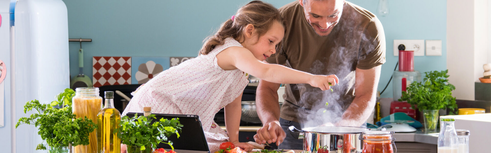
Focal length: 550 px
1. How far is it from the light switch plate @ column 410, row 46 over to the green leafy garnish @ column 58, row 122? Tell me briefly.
Best guess: 2.05 m.
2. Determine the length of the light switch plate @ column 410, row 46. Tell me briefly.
around 0.16 m
